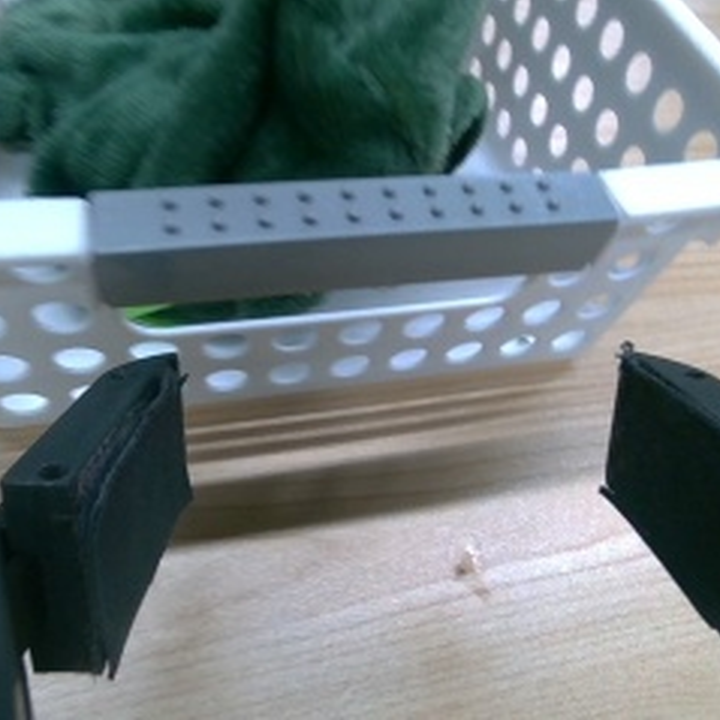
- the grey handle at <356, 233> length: 7.9 centimetres.
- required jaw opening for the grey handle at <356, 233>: 1.6 centimetres.
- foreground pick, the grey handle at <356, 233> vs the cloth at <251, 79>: The grey handle.
